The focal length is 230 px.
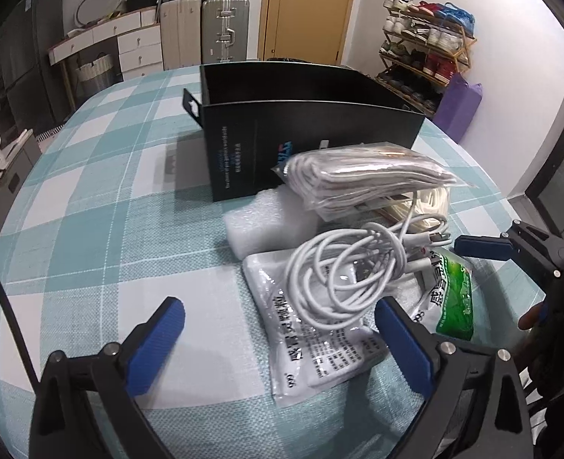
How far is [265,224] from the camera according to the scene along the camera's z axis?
0.398 ft

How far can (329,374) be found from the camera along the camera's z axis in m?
0.091

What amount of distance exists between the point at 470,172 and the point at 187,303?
388 mm

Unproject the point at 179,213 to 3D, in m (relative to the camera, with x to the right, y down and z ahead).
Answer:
(-0.072, -0.011, 0.153)

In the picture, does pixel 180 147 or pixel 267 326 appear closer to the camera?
pixel 267 326

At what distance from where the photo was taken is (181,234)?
142 mm

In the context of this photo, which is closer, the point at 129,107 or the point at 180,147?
the point at 180,147

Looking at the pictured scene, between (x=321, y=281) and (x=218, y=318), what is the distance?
5.8 cm

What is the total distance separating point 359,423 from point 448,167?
12.30 inches

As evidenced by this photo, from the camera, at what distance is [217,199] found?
16.2cm

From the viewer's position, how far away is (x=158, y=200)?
0.521 feet

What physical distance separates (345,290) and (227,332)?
6.3 cm

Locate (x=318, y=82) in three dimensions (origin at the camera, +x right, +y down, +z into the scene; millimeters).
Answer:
(40, -161, 216)

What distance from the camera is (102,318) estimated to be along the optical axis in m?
0.099

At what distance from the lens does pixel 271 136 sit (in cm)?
13.4

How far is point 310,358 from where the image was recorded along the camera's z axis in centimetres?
9.6

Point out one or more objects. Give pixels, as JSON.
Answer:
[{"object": "cable", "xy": [339, 275]}, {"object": "wooden door", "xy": [305, 17]}, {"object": "shoe rack", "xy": [426, 55]}]

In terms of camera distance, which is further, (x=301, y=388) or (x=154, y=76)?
(x=154, y=76)
